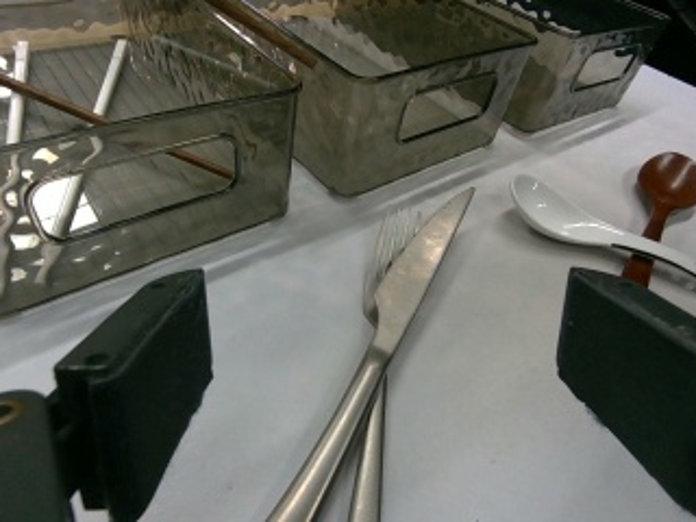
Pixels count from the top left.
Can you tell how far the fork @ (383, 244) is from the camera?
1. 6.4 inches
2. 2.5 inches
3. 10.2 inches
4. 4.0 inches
3
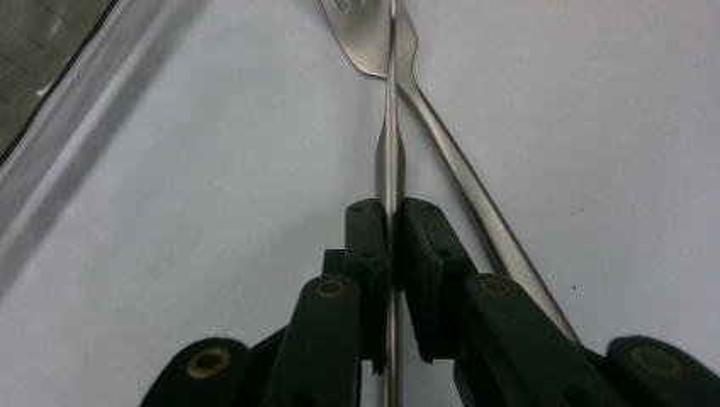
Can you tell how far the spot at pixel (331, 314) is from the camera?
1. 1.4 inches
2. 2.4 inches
2
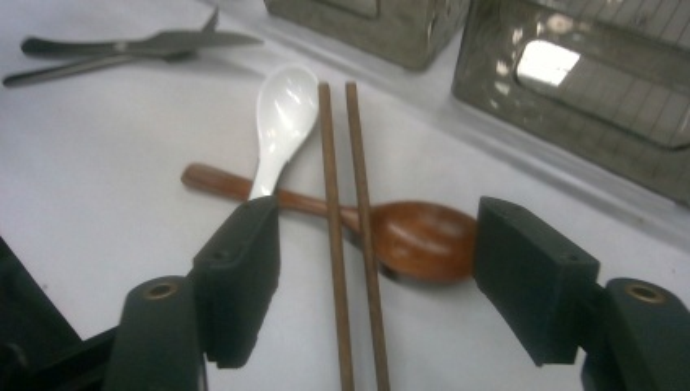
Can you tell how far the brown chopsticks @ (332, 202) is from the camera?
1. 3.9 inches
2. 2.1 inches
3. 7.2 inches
3
